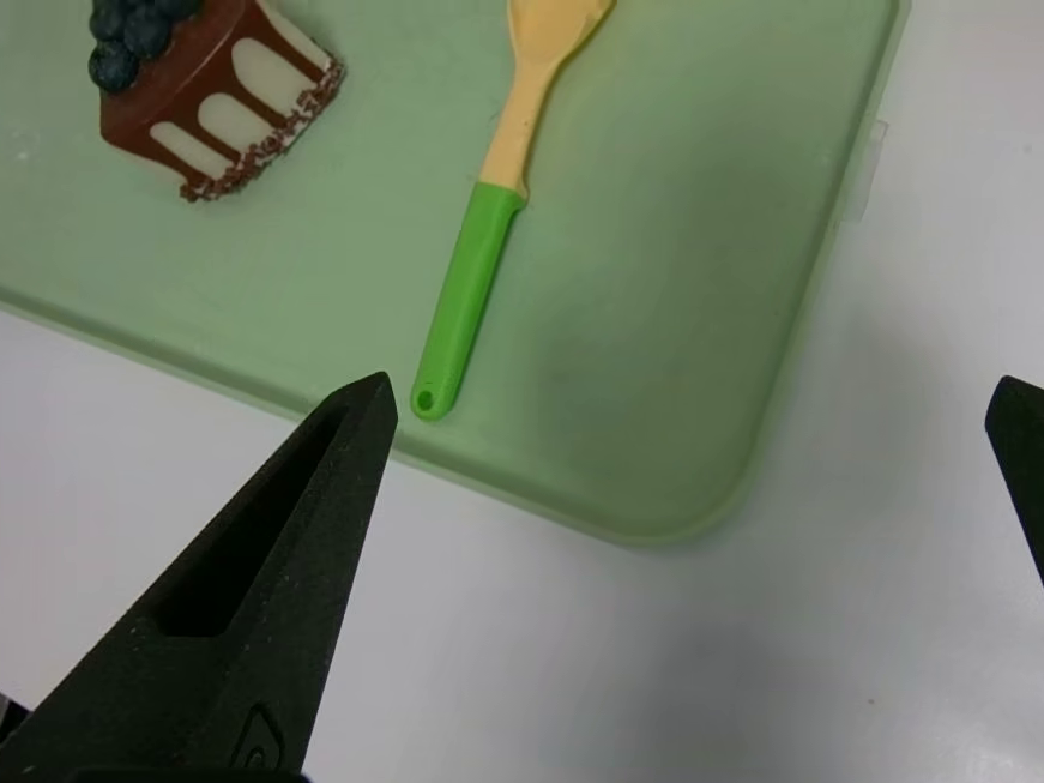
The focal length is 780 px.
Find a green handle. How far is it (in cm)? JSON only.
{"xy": [495, 205], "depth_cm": 24.3}
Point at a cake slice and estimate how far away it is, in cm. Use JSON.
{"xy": [217, 82], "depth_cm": 24.9}
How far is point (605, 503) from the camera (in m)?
0.237
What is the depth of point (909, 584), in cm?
21.2
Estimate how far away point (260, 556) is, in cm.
8.8
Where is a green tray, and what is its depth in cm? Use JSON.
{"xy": [265, 289], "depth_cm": 28.1}
